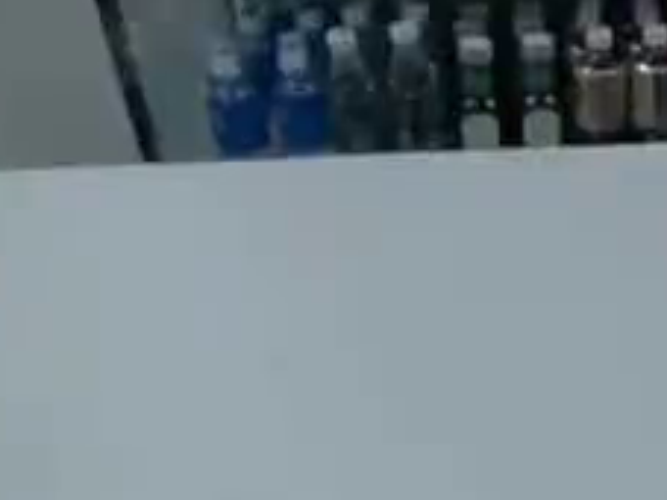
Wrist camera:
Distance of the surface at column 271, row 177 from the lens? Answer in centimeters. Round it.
Depth: 38 centimeters.
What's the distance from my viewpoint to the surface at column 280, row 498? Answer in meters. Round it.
0.24 meters, roughly.
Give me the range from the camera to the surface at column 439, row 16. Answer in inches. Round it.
I'd say 46 inches.
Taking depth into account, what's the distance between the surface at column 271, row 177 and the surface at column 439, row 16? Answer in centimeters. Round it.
That's roughly 85 centimeters.
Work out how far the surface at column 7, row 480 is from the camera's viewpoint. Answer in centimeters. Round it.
Roughly 27 centimeters.
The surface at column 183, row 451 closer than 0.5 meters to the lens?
Yes.
